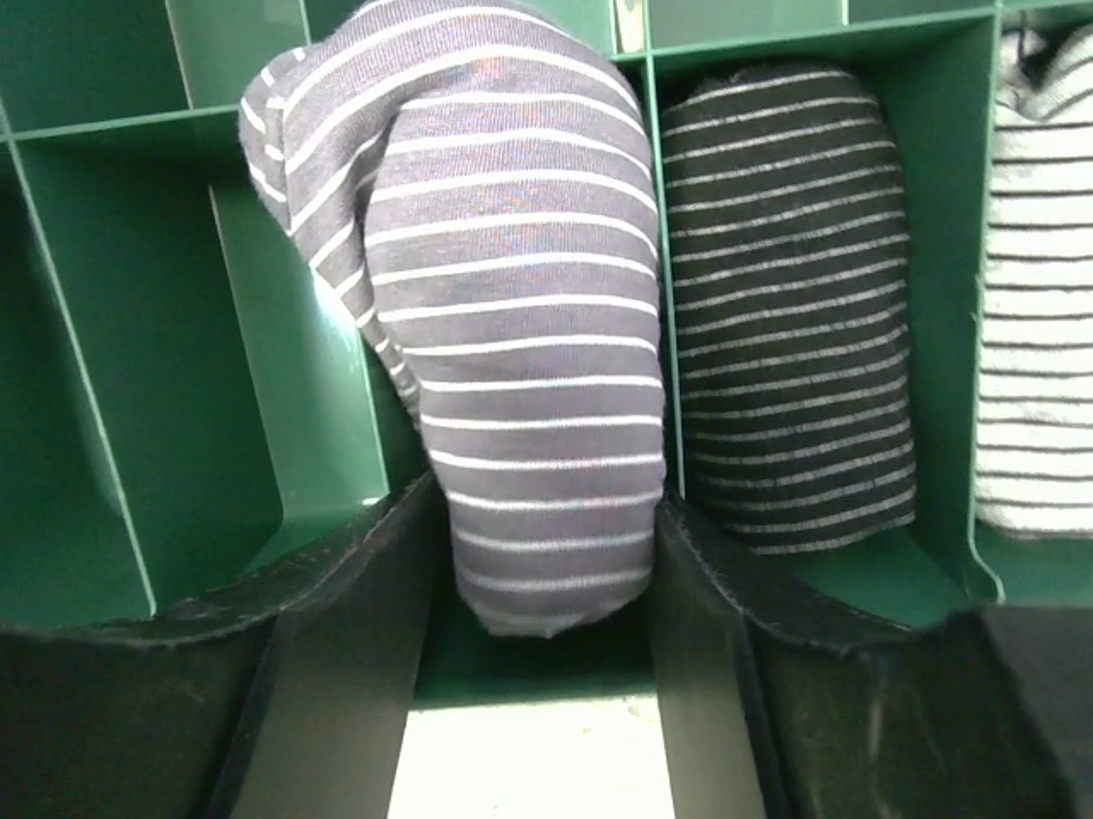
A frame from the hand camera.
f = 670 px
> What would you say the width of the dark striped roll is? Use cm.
5 centimeters
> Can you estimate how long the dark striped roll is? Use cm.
10 centimeters
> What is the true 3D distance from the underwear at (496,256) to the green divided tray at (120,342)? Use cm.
10 centimeters
